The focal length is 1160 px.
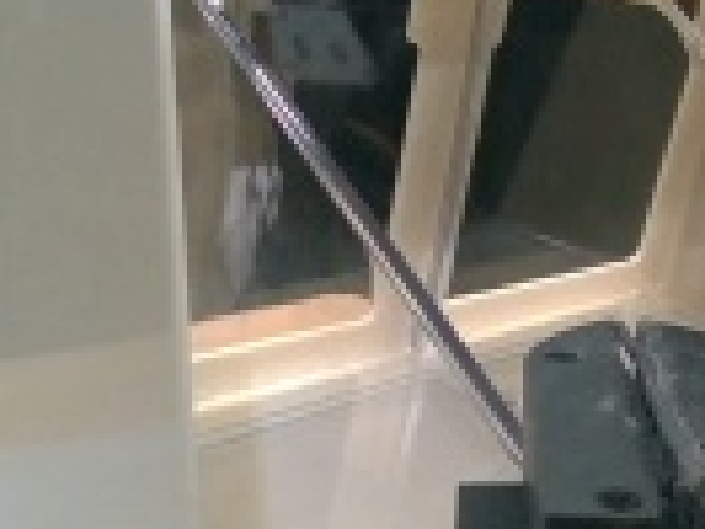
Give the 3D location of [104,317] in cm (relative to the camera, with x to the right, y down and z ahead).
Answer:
(-3.8, 0.9, 18.7)

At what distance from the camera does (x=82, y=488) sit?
200 mm

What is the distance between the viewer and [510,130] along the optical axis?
316 mm

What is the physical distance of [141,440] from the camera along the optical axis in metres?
0.185

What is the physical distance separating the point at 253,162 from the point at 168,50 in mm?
18

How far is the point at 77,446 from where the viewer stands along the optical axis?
20.0cm

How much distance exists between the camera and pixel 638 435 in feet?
0.308

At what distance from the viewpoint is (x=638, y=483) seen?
85mm

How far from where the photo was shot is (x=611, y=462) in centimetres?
8.8

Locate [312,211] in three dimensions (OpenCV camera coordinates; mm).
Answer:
(-5, -7, 161)

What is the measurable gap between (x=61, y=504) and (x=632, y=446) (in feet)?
0.459

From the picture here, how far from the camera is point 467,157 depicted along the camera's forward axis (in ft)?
1.006

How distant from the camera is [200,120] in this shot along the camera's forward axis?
0.572 ft

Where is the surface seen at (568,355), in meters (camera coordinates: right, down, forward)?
(0.023, 0.010, 0.120)
